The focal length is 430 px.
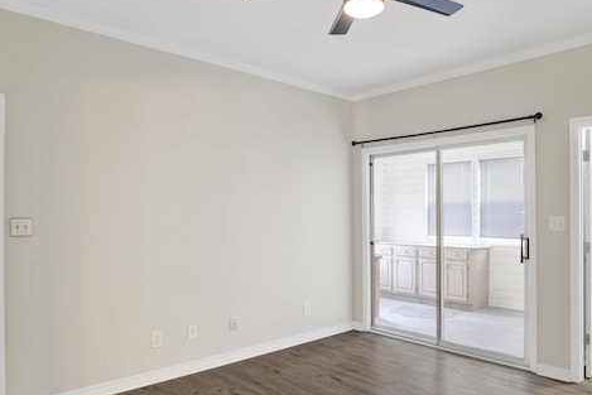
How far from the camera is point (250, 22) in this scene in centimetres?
333

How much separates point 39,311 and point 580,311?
13.6 ft

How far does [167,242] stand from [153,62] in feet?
4.99

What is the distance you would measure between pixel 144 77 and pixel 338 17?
1.93m

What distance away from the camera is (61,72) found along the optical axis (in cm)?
329

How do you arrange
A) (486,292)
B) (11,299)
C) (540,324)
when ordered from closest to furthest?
(11,299) → (540,324) → (486,292)

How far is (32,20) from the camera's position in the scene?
3185 millimetres

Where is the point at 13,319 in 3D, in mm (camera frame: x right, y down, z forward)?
(-1922, 840, 3024)

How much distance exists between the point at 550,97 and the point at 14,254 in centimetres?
433

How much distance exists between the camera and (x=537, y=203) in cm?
366

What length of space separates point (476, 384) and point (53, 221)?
11.5ft

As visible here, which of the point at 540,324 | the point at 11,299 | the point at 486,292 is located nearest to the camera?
the point at 11,299

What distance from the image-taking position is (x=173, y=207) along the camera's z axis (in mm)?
3766

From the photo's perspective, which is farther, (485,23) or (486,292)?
(486,292)

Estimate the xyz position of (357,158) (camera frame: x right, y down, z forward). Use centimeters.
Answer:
(76, -47, 519)

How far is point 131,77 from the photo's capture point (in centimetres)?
361

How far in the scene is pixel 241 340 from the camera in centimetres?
416

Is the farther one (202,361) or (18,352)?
(202,361)

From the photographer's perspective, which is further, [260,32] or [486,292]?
[486,292]

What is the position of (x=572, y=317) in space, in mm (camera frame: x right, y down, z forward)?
(2290, 994, 3387)

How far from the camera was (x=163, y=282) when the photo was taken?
12.1 feet

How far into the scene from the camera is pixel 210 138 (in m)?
4.03

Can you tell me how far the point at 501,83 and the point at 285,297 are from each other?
2.99m
